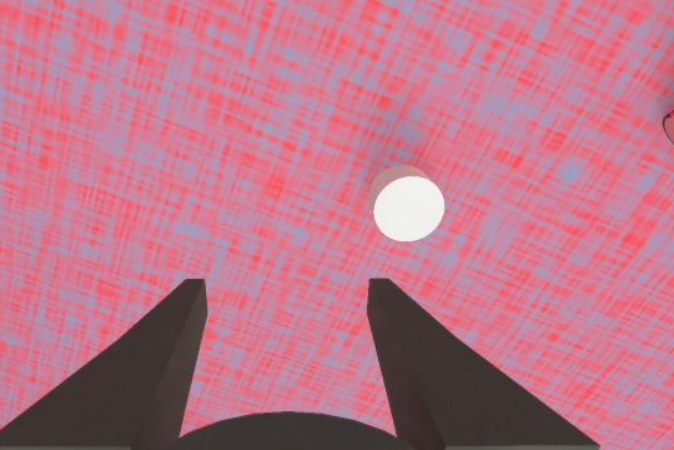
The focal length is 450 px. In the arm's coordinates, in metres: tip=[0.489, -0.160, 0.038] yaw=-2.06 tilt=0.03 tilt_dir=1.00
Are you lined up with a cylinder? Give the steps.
Cylinder: at (406, 203)
Where the gripper would land: (291, 215)
Gap right in the image ≈ 0.056 m
Gap up in the image ≈ 0.015 m
Image right, in the arm's axes = (cos(yaw), sin(yaw)) = (cos(-2.06), sin(-2.06)) = (-0.470, -0.883)
Image up, in the arm's axes = (-sin(yaw), cos(yaw)) = (0.883, -0.470)
Move = gap right · image right + gap up · image up = 0.056 · (-0.470, -0.883) + 0.015 · (0.883, -0.470) = (-0.013, -0.056) m
Goal = tip + move = (0.489, -0.160) + (-0.013, -0.056) = (0.476, -0.216) m
Distance to move = √((-0.013)² + (-0.056)²) = 0.057 m
Lined up (within 0.02 m)? 0.057 ≥ 0.02, so no
